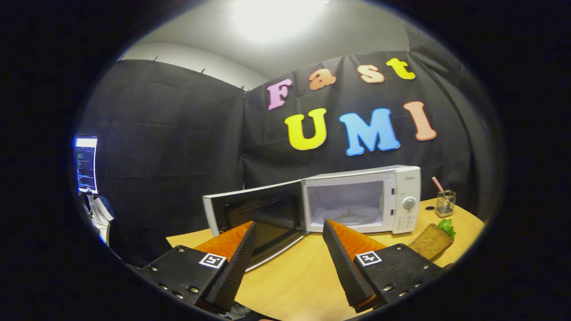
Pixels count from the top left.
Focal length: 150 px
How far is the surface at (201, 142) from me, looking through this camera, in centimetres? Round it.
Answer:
approx. 95 centimetres
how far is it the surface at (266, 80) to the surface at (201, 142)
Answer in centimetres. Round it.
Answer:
approx. 199 centimetres
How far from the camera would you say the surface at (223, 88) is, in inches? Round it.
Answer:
approx. 44 inches
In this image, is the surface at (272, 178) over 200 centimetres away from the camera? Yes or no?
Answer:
no
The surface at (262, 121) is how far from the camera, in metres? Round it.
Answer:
approx. 1.20 metres
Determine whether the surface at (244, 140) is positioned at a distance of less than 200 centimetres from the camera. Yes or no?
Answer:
yes
